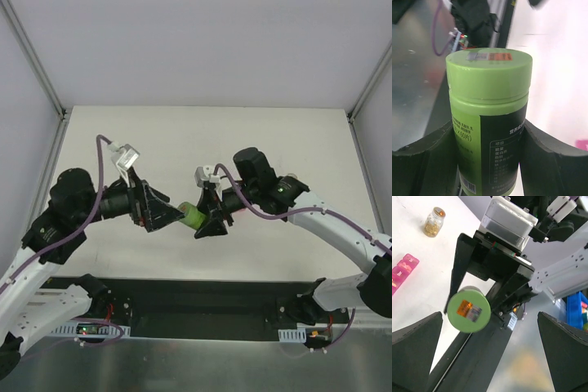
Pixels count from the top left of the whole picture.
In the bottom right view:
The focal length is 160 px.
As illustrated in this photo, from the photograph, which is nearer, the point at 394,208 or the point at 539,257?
the point at 394,208

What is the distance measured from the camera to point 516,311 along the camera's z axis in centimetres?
67.2

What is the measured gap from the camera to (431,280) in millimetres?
496

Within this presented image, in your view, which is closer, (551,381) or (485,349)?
(485,349)

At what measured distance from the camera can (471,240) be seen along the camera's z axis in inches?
7.18

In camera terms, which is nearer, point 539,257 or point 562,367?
point 562,367

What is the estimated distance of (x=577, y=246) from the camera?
710 mm

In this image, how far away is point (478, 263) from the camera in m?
0.231

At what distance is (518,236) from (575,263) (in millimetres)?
379

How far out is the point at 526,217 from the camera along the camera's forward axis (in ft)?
0.444

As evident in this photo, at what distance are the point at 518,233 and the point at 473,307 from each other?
0.300 ft

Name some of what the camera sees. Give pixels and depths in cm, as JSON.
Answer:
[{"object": "blue bin", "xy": [582, 312], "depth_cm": 87.8}, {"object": "green cap", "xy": [469, 310], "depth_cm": 18.2}]

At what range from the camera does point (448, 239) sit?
0.603 metres

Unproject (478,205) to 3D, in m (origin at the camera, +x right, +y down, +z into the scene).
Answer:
(-0.054, -0.423, 0.772)

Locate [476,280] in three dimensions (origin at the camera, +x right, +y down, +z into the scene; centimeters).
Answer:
(-5.0, -5.0, 60.8)

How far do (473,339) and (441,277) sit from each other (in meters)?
0.221

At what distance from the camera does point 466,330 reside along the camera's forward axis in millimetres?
183

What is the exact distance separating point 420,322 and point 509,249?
0.432 feet
